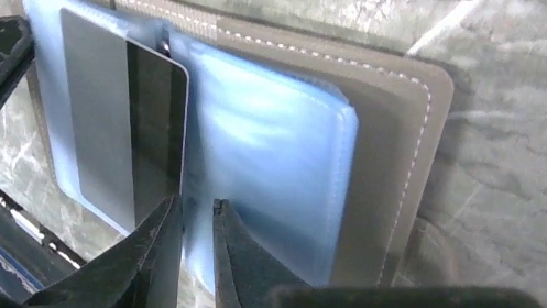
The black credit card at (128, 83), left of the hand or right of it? Left
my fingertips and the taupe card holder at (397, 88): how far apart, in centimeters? 7.1 cm
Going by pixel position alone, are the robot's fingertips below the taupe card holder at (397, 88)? Yes
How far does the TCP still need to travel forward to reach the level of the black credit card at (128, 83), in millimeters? 29 mm
